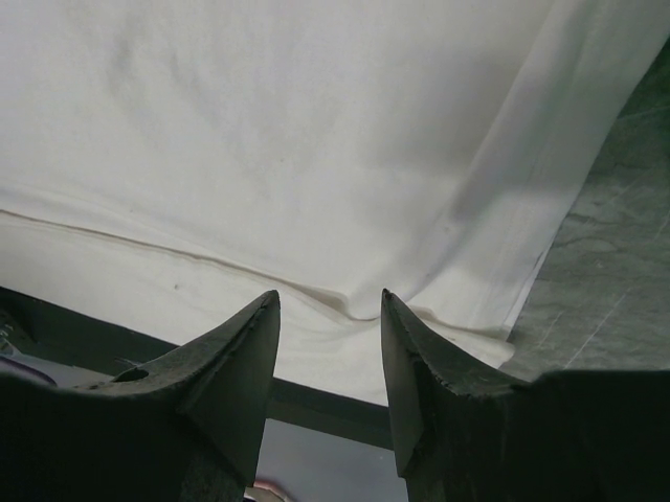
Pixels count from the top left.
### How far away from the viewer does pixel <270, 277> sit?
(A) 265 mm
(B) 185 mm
(A)

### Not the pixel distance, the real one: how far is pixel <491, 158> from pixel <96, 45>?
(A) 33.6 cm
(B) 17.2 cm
(B)

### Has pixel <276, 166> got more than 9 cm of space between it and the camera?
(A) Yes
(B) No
(A)

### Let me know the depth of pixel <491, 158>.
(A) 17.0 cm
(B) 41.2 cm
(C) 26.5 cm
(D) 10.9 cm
(A)

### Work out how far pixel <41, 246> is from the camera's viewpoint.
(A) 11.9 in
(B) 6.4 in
(A)

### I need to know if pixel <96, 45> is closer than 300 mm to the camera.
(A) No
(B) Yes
(B)

